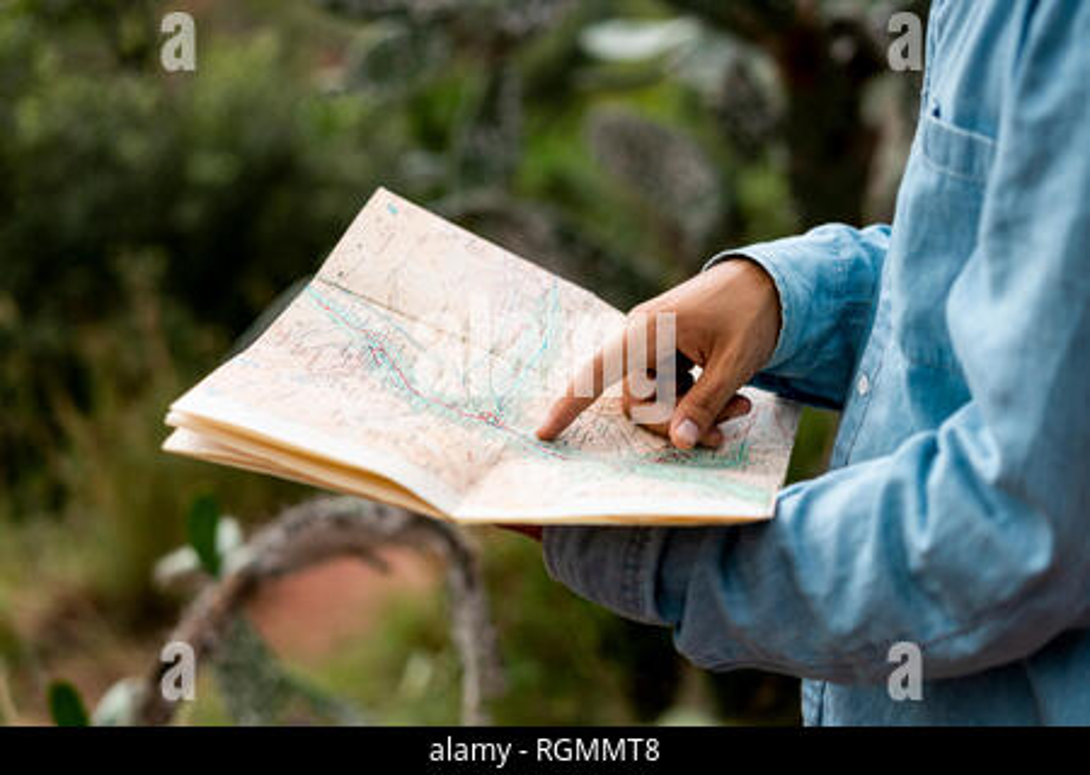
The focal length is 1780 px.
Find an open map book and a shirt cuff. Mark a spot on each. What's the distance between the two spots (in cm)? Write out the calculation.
Open map book: pixel (461, 393), depth ≈ 117.7 cm
Shirt cuff: pixel (609, 567), depth ≈ 106.6 cm
Difference across the image ≈ 14.0 cm
Depth difference = 117.7 - 106.6 = 11.1 cm
Straight-line distance = √(difference across the image² + depth difference²) = √(14.0² + 11.1²) = 17.9 cm
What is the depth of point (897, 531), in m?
0.987
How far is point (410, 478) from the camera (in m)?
1.057
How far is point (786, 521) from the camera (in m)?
1.033
